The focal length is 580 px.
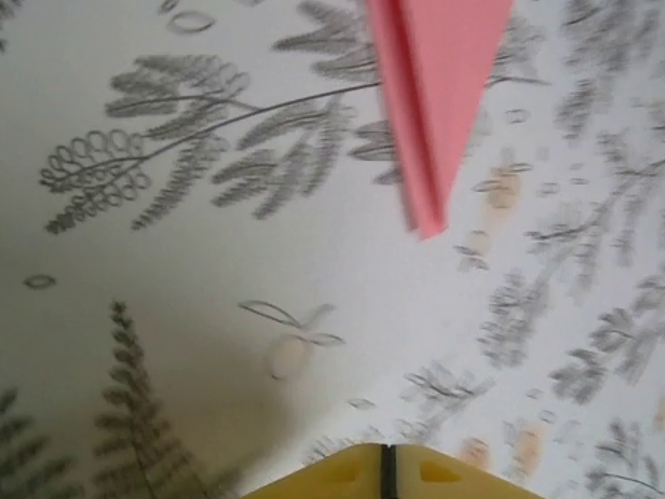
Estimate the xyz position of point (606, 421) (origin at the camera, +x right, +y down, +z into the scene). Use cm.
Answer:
(9.2, 5.8, 18.4)

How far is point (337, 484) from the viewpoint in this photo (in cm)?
7.6

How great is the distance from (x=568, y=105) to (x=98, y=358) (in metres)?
0.122

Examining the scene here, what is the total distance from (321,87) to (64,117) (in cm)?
4.0

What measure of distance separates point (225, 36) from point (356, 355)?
0.060 metres

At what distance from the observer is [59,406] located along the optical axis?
0.078m

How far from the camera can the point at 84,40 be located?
73 mm

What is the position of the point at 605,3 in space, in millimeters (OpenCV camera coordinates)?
(71, -65, 146)

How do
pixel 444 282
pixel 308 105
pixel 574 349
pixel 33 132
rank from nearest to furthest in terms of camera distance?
pixel 33 132
pixel 308 105
pixel 444 282
pixel 574 349

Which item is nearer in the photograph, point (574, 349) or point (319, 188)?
point (319, 188)

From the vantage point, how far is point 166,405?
0.087 meters

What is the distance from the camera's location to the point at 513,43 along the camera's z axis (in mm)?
125

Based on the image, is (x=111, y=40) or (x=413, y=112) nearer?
(x=111, y=40)

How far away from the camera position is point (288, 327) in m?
0.099

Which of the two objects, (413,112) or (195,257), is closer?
(195,257)

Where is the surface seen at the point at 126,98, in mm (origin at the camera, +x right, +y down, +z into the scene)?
(-27, -20, 77)

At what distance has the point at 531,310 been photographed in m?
0.145

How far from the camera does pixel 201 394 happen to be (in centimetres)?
9.0

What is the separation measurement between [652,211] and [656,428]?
0.302 feet

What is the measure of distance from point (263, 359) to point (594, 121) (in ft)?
0.368

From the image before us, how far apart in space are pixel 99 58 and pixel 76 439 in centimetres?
5.0

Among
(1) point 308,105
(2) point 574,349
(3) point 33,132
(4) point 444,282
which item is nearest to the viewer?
(3) point 33,132

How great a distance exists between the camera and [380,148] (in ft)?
0.346
